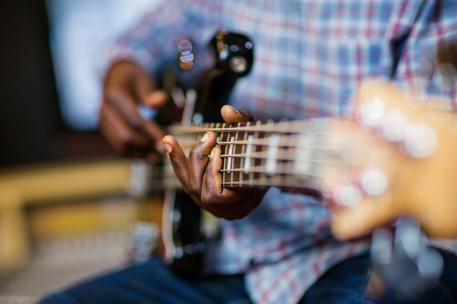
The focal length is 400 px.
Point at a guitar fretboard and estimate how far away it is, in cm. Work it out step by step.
Position in the image: (269, 152)
Opposite edges: (166, 160), (353, 147)
Apparent span = √((353 − 166)² + (160 − 147)²) = 187 px
Real span ≈ 16.7 cm
Distance = focal length × real span ÷ apparent span = 400 × 16.7 ÷ 187 = 35.7 cm
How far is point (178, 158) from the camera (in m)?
0.40
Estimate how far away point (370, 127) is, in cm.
31.8
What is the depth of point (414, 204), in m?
0.31
